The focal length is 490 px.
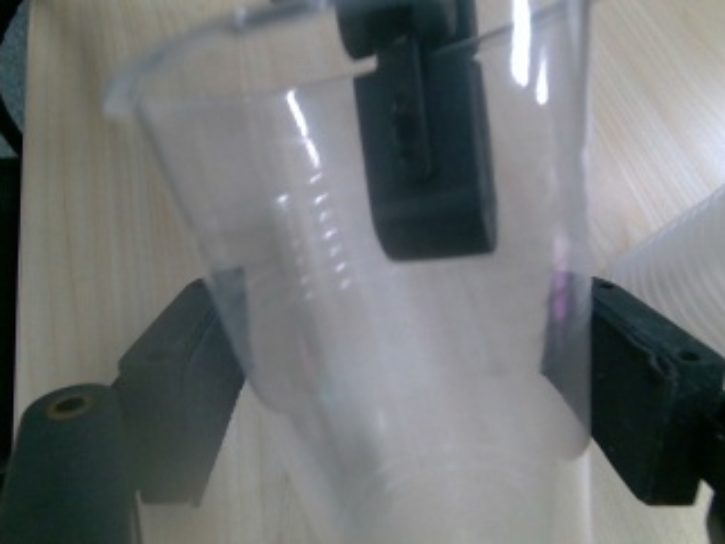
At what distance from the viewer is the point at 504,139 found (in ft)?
0.80

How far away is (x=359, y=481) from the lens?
13.8 centimetres

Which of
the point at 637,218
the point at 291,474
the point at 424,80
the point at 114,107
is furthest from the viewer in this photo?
the point at 637,218

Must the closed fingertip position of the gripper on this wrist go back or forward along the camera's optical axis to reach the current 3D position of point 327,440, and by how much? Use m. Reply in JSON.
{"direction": "forward", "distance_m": 0.031}

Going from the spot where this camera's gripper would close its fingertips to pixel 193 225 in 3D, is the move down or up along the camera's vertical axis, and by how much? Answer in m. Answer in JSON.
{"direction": "up", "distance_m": 0.024}

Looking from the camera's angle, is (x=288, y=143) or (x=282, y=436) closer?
(x=282, y=436)

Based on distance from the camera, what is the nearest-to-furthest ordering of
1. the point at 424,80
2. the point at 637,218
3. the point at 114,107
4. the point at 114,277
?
the point at 424,80 < the point at 114,277 < the point at 114,107 < the point at 637,218

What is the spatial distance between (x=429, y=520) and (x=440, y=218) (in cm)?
9.1

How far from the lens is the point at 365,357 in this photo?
16.8 cm

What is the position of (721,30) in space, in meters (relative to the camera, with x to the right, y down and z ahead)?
(0.267, -0.180, 0.368)

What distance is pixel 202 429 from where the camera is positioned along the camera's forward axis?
0.08 m

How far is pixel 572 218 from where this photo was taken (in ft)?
0.75

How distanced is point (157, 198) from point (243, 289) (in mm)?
48

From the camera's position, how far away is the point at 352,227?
0.19m

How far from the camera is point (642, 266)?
0.19 metres

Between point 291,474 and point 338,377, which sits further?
point 338,377

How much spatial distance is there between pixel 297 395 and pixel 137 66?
0.510ft

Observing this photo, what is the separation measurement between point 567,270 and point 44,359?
0.20 metres

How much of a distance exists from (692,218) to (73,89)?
23.9cm

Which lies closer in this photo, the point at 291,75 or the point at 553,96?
the point at 291,75

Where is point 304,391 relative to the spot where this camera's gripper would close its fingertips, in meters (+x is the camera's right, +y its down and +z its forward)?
(-0.025, 0.031, 0.041)

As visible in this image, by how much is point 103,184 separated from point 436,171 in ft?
0.48

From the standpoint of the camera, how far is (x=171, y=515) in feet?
0.43

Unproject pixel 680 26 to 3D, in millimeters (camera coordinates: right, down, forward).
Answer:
(229, -177, 355)

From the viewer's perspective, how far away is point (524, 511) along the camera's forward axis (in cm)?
15.2

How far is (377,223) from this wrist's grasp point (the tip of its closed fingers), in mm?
20

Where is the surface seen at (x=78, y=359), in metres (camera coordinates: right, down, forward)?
(-0.085, 0.026, 0.145)
